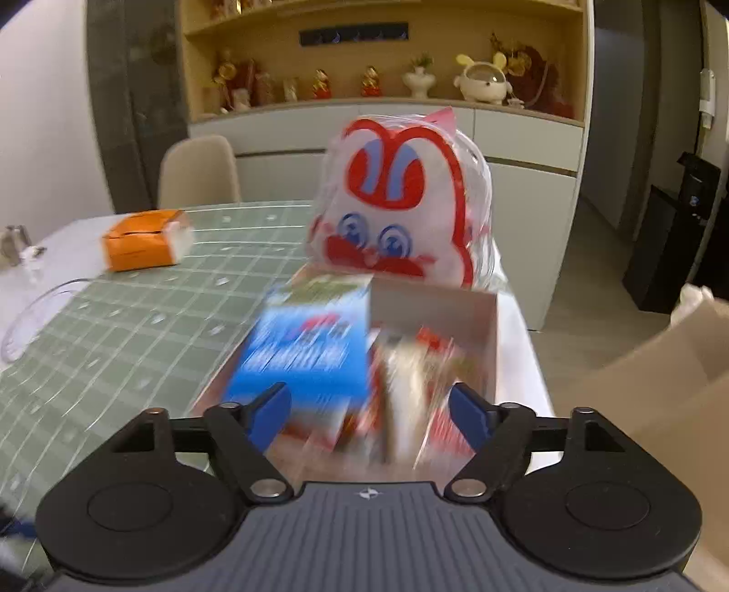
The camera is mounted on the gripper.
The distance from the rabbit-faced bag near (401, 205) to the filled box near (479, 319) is 13.1 centimetres.
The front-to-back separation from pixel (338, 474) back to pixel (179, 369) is 13.9 centimetres.
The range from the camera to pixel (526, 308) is 143.8 centimetres.
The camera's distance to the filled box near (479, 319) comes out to 31.3 centimetres.
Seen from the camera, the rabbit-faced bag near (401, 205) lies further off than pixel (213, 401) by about 8.8 centimetres.
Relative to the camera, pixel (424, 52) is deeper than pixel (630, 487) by 107.2 centimetres.
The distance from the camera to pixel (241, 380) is 20.3 centimetres.
